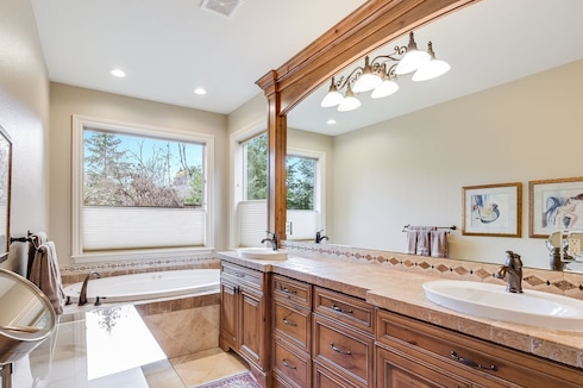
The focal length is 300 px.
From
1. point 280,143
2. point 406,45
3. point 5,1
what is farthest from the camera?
point 280,143

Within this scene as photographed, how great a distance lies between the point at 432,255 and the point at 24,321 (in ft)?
6.07

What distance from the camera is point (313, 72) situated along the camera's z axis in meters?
2.64

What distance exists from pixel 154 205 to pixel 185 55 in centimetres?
187

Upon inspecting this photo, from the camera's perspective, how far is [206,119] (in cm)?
397

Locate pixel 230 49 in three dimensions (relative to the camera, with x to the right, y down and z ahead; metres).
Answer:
(-0.54, -1.22, 2.58)

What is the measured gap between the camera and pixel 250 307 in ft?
7.52

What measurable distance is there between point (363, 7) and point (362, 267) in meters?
1.75

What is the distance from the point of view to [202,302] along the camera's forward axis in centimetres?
269

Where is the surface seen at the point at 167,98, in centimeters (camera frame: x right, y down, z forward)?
(-150, -113, 353)

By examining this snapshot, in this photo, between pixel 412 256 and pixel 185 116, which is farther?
pixel 185 116

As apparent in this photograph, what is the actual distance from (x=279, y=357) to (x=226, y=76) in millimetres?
2624

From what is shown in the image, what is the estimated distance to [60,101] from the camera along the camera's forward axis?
10.1 feet

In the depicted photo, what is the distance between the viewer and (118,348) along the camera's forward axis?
1.21 meters

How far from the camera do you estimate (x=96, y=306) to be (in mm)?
2213

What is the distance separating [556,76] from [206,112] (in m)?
3.49

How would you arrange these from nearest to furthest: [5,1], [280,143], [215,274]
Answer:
[5,1]
[280,143]
[215,274]

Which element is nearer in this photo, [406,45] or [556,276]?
[556,276]

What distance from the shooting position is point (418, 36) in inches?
75.8

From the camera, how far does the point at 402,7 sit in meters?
1.95

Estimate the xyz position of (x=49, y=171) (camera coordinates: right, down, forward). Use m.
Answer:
(-2.54, -0.23, 2.93)

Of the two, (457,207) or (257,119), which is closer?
(457,207)

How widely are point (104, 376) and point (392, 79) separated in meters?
2.21
